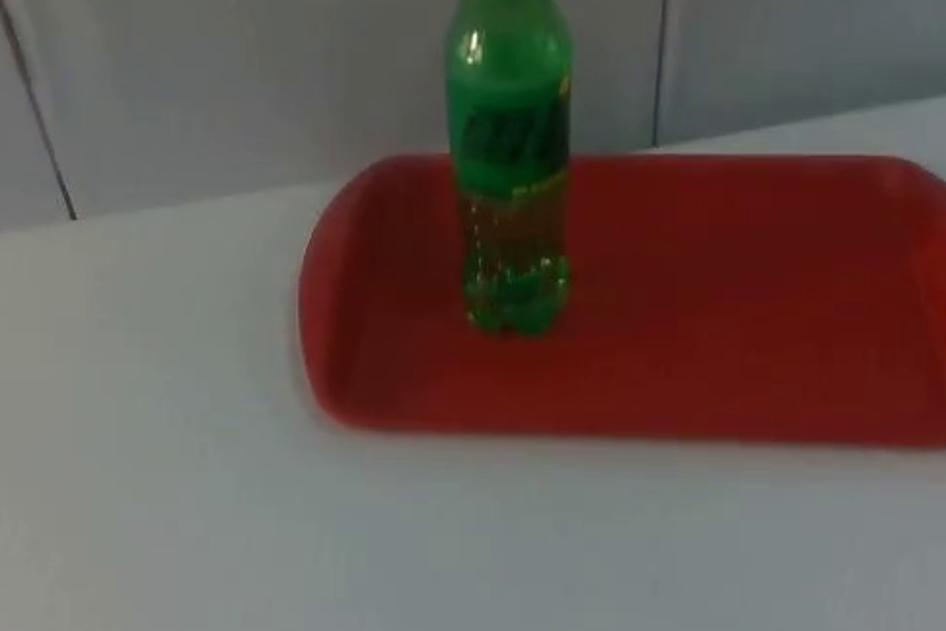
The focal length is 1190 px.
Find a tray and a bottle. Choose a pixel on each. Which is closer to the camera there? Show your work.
Tray: at (764, 298), depth: about 67.7 cm
Bottle: at (509, 41), depth: about 54.7 cm
Compare the depths: 54.7 < 67.7
Closer to the camera: bottle
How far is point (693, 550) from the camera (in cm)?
55.2
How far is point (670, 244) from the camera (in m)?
0.718
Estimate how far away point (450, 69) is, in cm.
56.6
